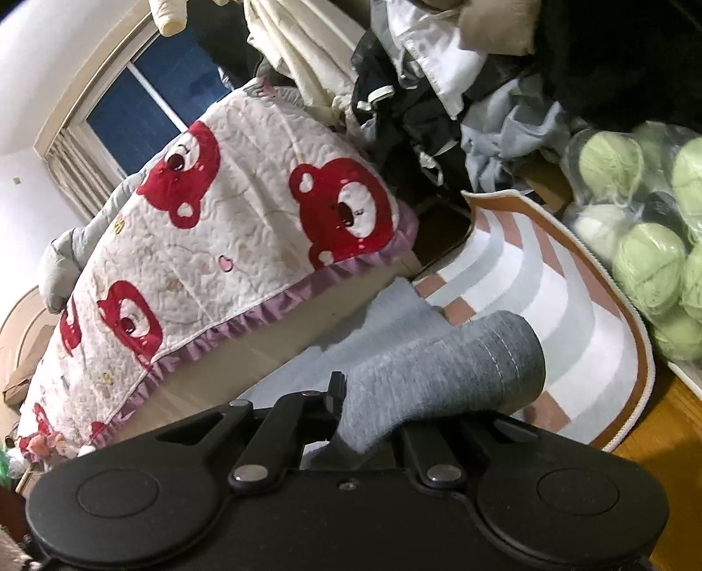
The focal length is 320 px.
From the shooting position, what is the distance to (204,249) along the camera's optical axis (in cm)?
62.7

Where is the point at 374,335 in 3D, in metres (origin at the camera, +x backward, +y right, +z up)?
(-0.597, 0.055, -0.072)

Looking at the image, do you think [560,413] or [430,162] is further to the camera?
[430,162]

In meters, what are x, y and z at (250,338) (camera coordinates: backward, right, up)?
(-0.710, -0.215, -0.095)

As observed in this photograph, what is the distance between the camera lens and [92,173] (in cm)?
221.9

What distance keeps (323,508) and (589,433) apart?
11.88 inches

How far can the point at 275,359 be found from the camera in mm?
741

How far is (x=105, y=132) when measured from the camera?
7.001 feet

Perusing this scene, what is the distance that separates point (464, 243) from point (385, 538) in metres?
0.672

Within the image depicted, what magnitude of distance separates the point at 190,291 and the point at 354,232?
0.381 m

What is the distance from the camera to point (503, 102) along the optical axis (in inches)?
10.59

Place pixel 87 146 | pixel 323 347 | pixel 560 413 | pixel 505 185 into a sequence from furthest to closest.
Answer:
pixel 87 146, pixel 323 347, pixel 505 185, pixel 560 413

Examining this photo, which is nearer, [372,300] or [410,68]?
[410,68]

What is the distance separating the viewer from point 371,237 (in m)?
0.614

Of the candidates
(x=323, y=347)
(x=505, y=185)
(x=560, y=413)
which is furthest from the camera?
(x=323, y=347)

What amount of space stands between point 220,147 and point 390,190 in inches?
13.89

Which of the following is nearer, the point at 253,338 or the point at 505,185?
the point at 505,185

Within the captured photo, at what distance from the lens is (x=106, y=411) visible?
0.727m

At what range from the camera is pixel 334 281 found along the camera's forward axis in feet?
2.189

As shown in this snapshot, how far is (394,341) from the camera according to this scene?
545 mm

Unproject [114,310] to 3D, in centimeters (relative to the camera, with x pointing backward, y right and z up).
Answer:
(-67.4, -58.9, -3.5)

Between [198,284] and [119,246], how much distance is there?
24.0 cm

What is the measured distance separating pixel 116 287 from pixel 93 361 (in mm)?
280
